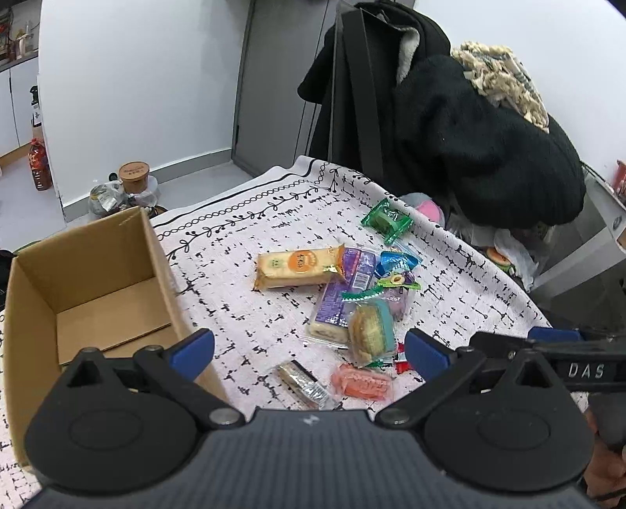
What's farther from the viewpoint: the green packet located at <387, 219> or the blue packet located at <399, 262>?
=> The green packet.
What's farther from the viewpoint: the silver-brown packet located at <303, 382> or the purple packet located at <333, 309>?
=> The purple packet.
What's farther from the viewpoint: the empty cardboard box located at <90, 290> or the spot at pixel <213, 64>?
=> The spot at pixel <213, 64>.
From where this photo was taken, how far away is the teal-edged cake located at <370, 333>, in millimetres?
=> 259 mm.
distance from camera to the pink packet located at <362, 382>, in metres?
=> 0.242 m.
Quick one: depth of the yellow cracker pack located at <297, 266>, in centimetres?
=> 30.7 cm.
